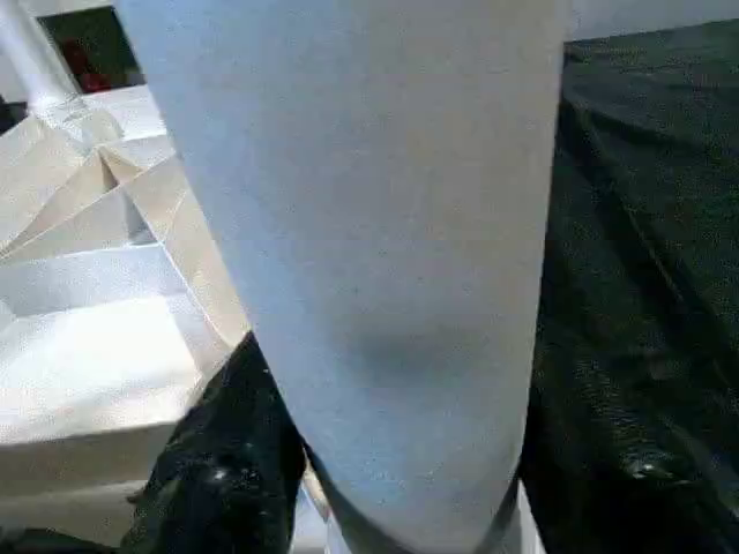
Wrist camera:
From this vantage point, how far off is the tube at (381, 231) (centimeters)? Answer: The camera is 4.8 cm from the tube at (381, 231).
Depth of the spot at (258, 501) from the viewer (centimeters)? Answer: It's 6.7 cm away.
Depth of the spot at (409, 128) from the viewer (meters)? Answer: The spot at (409, 128) sits about 0.043 m away.
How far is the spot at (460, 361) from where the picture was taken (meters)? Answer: Depth: 0.060 m.
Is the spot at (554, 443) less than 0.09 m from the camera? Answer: Yes.
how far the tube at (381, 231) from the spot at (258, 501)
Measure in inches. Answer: roughly 1.8 in
